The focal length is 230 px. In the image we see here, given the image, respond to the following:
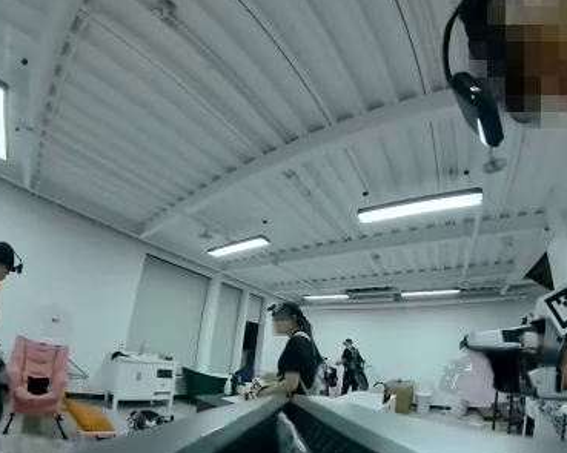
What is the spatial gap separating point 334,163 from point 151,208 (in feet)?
8.509

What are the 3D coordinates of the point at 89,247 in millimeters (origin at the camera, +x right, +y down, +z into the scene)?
(-3057, 171, 3123)

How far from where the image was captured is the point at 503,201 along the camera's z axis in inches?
87.01

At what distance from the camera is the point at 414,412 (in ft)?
11.743

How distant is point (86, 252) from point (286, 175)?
128.08 inches

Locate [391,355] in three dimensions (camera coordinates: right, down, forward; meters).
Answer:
(2.656, 3.039, 4.685)

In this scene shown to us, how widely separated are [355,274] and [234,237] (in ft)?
8.843

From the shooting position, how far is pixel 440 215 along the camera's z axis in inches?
104.93

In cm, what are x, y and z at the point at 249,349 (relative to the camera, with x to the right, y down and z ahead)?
(-86.7, 296.0, 507.7)

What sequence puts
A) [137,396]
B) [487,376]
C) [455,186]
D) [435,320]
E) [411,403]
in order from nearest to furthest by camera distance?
[487,376], [455,186], [137,396], [411,403], [435,320]

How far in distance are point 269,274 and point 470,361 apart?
16.747ft

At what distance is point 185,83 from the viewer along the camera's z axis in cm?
164.9

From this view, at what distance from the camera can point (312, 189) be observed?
262.3cm

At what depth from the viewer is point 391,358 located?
4.656 metres

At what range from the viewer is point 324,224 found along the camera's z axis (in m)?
3.250

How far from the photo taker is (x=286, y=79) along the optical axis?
1606 mm

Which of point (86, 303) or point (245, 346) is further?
point (245, 346)

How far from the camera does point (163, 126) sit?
2.024 metres

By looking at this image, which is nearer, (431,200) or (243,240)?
(431,200)

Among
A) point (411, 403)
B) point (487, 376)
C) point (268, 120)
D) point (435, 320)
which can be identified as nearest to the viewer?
point (487, 376)

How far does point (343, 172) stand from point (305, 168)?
38.4cm

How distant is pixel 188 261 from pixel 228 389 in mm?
3331

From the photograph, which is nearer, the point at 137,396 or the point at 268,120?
the point at 268,120
